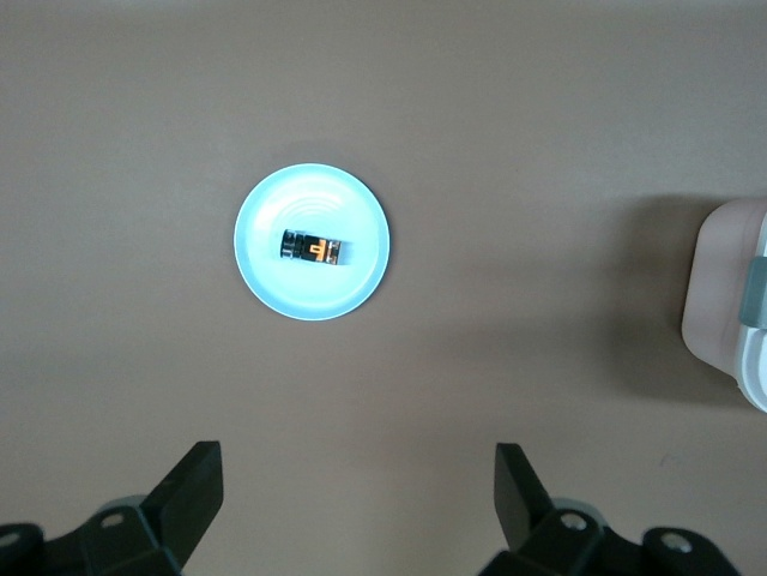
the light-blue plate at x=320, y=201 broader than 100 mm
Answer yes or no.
yes
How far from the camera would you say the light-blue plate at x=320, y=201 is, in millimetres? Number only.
556
